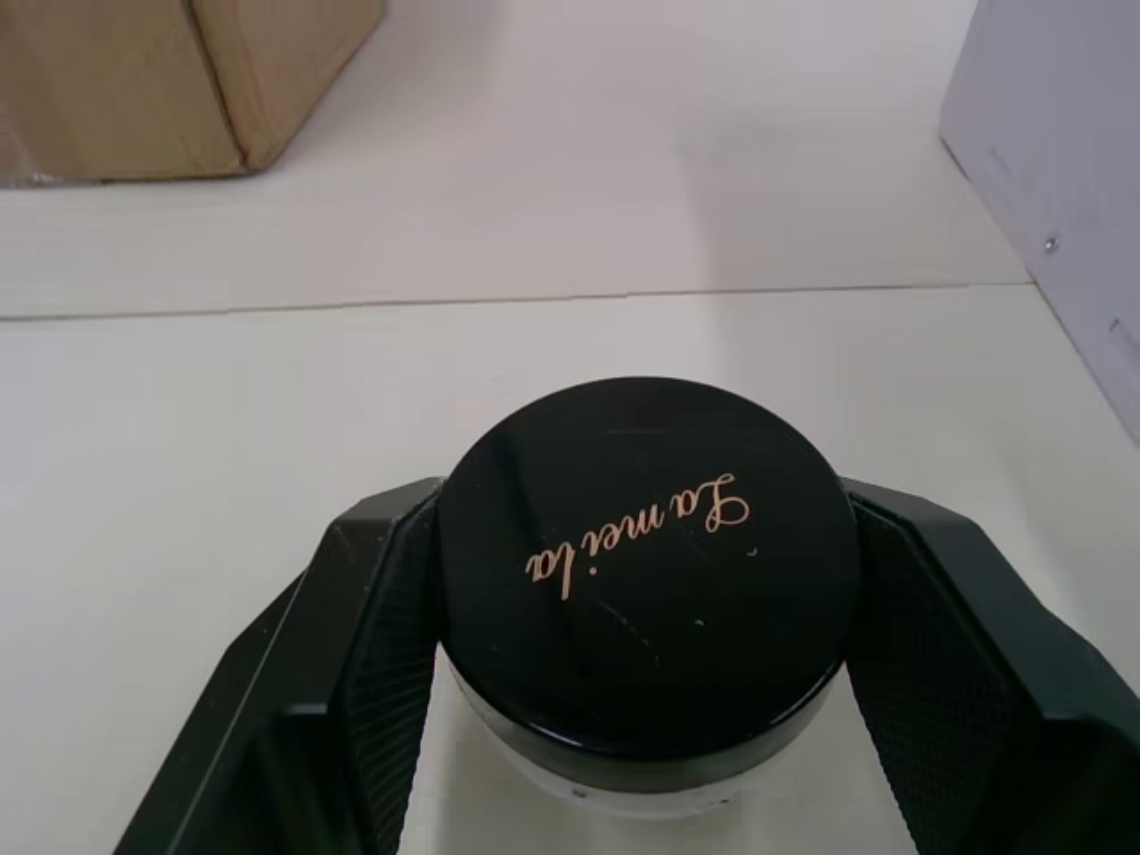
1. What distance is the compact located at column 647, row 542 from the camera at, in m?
0.08
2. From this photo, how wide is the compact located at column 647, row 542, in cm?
4
